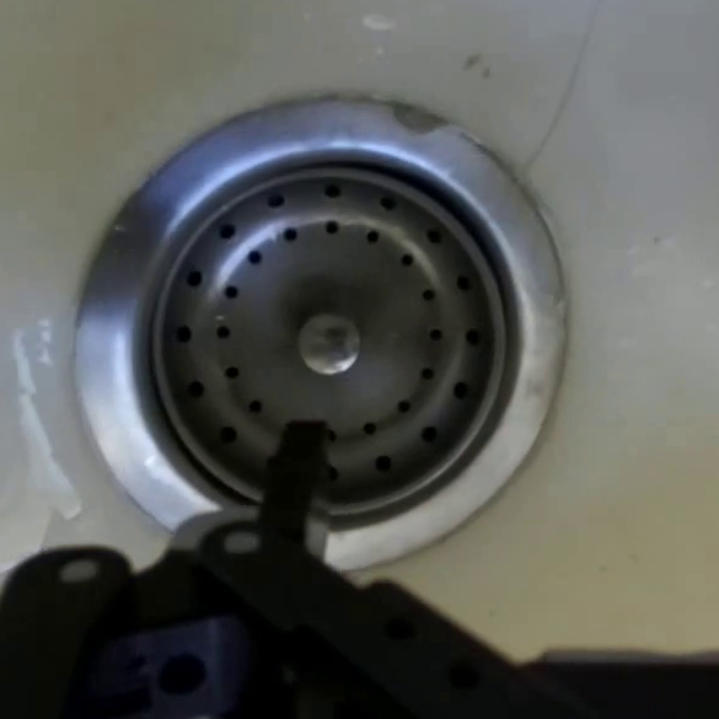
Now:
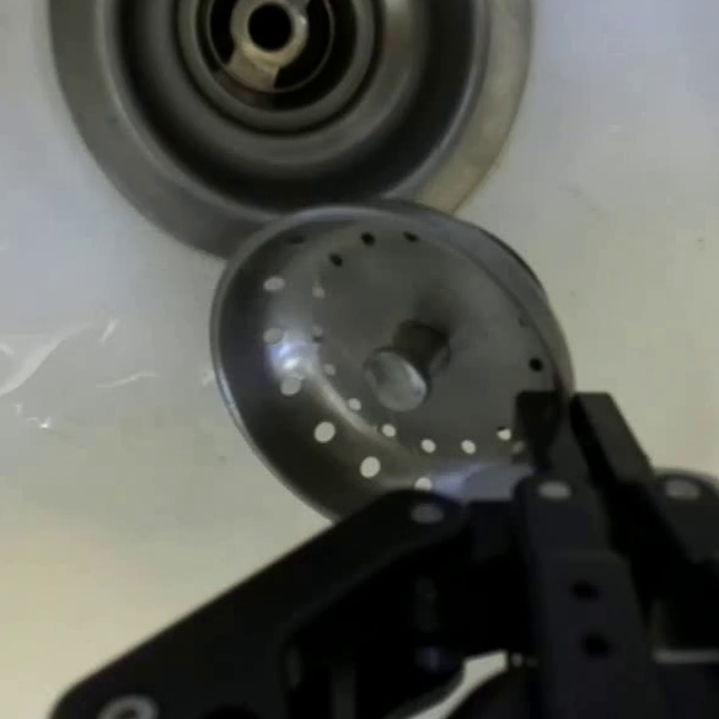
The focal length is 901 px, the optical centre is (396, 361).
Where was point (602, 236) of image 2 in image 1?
[658, 495]
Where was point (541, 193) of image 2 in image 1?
[591, 464]
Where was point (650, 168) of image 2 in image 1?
[702, 424]
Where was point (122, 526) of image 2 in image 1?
out of view
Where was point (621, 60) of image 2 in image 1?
[663, 328]
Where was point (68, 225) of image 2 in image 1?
hidden
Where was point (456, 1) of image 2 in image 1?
[489, 298]
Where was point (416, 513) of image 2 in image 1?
on the gripper
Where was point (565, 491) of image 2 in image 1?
on the gripper
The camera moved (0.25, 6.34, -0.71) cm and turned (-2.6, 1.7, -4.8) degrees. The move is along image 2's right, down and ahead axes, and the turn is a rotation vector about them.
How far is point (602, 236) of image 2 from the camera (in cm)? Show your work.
Match in image 1: (658, 495)
Lens distortion: small
Without the rotation = (658, 495) rotated by (2.6, -1.7, 4.8) degrees = (618, 473)
Disparity in y = 473 - 236 = 237 px
Pixels from centre = 473 - 361 = 112 px
Depth = (focal length × move down - pixels from centre × move ahead) / disparity = (901 × 6.34 - 112 × (-0.71)) / 237 = (5712.34 - (-79.52)) / 237 = 5791.86 / 237 = 24.4 cm
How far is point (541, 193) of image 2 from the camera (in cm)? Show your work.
Match in image 1: (591, 464)
Lens distortion: small
Without the rotation = (591, 464) rotated by (2.6, -1.7, 4.8) degrees = (555, 437)
Disparity in y = 437 - 193 = 244 px
Pixels from centre = 437 - 361 = 76 px
Depth = (focal length × move down - pixels from centre × move ahead) / disparity = (901 × 6.34 - 76 × (-0.71)) / 244 = (5712.34 - (-53.96)) / 244 = 5766.3 / 244 = 23.6 cm
